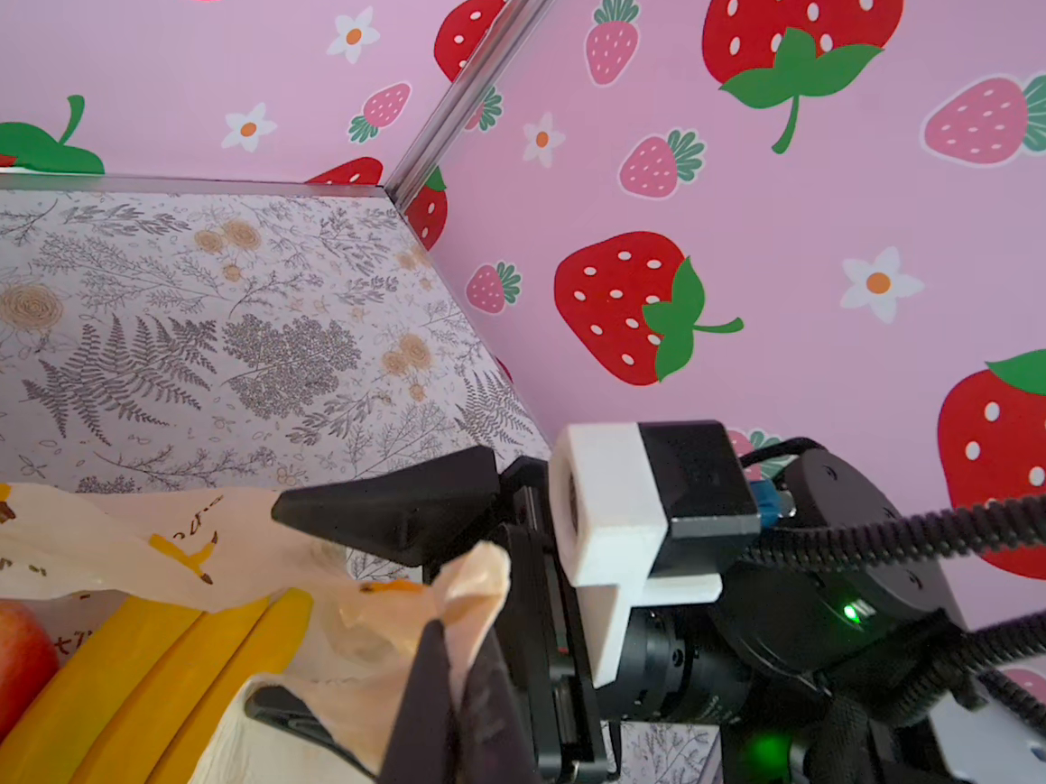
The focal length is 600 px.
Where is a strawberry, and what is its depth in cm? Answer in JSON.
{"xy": [631, 297], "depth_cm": 71.5}
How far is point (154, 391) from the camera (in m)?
0.477
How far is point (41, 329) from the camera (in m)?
0.452
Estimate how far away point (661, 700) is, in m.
0.228
